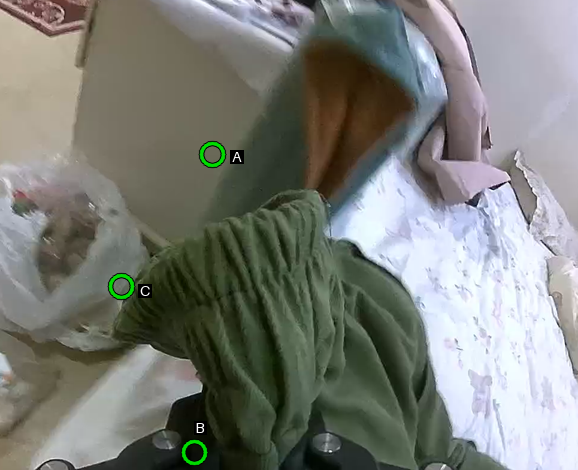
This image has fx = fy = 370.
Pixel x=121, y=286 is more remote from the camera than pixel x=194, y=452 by 19.3 in.
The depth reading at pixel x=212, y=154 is 18.6 in.
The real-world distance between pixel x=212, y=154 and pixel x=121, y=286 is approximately 10.7 in.
